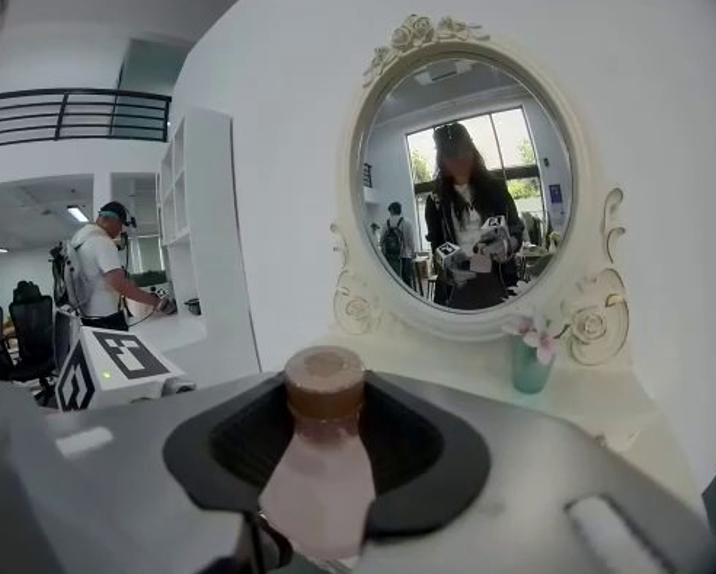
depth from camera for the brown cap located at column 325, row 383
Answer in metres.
Around 0.092 metres.
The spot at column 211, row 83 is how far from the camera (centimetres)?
Around 94.7 centimetres.
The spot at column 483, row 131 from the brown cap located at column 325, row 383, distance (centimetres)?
Around 49.7 centimetres.
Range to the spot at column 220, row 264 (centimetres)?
Around 90.9 centimetres.
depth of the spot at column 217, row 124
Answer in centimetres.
Around 79.8 centimetres.
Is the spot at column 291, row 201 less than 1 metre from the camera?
Yes.
